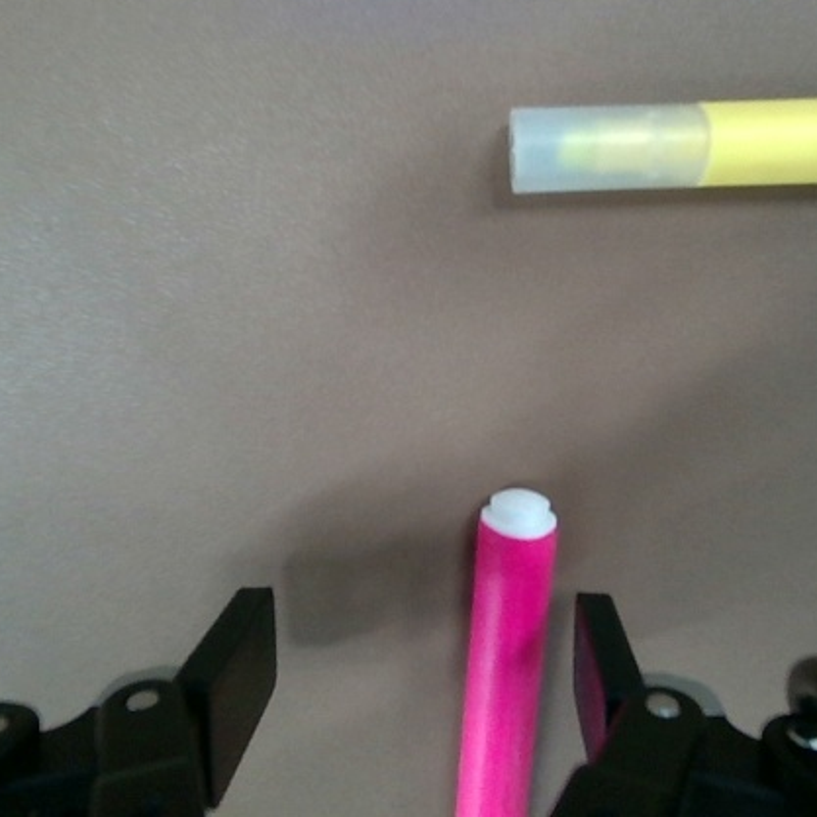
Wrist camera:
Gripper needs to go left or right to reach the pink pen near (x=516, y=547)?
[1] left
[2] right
[2] right
